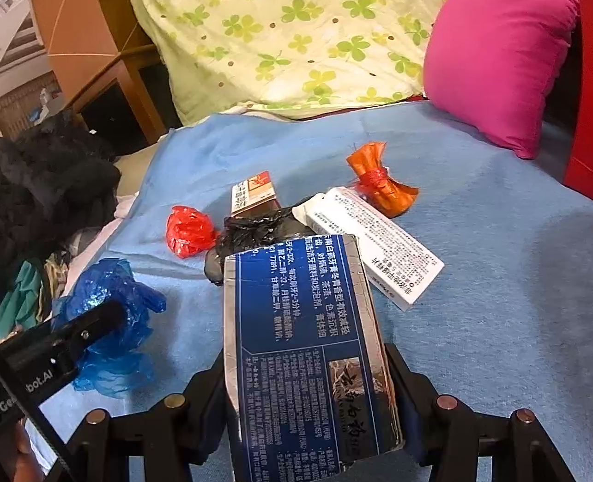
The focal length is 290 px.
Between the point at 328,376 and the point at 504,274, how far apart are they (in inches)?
6.84

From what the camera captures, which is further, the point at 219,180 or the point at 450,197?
the point at 219,180

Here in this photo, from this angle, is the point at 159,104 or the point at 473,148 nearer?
the point at 473,148

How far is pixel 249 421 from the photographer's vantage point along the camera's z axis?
7.8 centimetres

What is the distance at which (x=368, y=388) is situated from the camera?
0.265 feet

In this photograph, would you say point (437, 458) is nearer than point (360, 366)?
Yes

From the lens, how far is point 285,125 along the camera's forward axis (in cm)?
63.6

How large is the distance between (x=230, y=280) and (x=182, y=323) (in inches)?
6.82

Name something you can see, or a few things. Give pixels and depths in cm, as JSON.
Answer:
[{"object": "dark blue toothpaste box", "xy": [303, 361], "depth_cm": 8.8}]

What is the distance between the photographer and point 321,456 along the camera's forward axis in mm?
69

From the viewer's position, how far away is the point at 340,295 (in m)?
0.10

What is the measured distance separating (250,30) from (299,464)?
103.1 centimetres

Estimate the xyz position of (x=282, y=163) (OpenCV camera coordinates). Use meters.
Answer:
(-0.023, -0.128, 0.454)

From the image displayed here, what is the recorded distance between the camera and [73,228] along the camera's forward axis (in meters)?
0.54

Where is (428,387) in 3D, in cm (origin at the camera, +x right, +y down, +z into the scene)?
(4.4, 4.7, 7.7)

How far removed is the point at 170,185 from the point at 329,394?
1.949ft

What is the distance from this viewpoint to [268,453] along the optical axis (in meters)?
0.07

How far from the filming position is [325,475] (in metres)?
0.07
